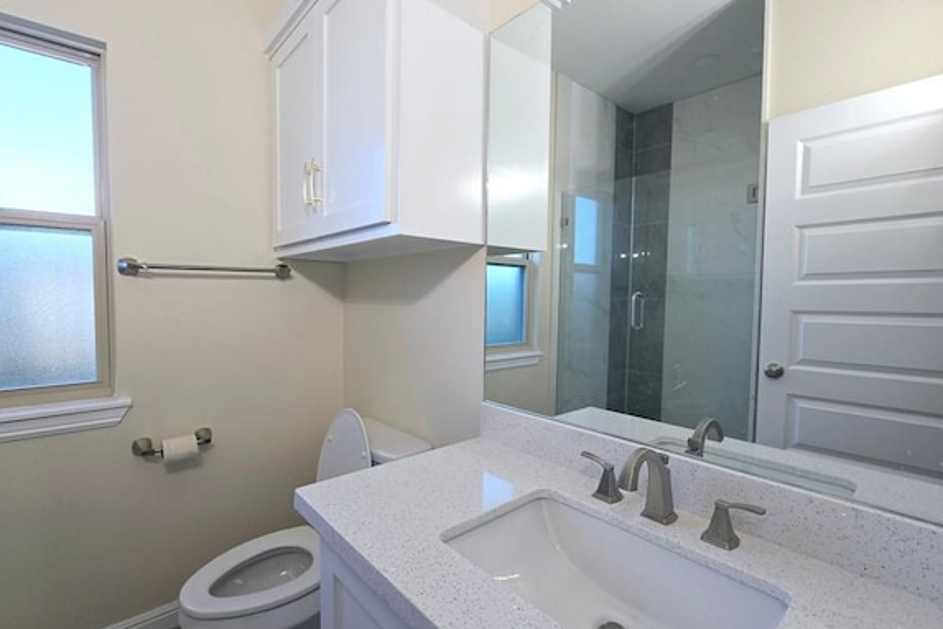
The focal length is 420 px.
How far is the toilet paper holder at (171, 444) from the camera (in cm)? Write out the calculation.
Opposite edges: (131, 453), (212, 440)
Actual span ≈ 29.0 cm
Apparent span = √((212 − 131)² + (453 − 440)²) = 82 px
Distance from the camera = focal length × actual span / apparent span = 420 × 29.0 / 82 = 148.5 cm
